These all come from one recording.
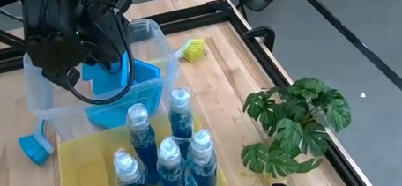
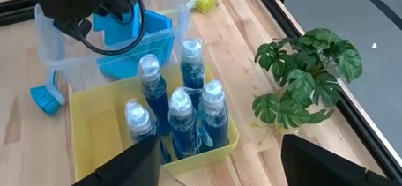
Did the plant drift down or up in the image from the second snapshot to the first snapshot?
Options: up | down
down
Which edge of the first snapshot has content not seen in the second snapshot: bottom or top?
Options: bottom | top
top
